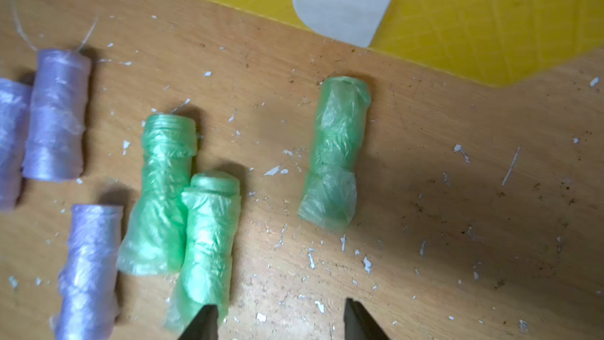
Prompt: In the picture, would the purple roll @ (52, 163) be moved right or left to get to the green roll @ (329, 196)?
Response: right

Prompt: Along the horizontal axis of the image, is the green roll @ (329, 196) left or right of the lilac roll @ (88, 272)?
Response: right

Prompt: To get to the lilac roll @ (88, 272), what vertical direction in the photo does the green roll @ (329, 196) need to move in?
Response: down

Prompt: Direction in the image for moving the purple roll @ (52, 163) to the lilac roll @ (88, 272)? Answer up or down.
Response: down

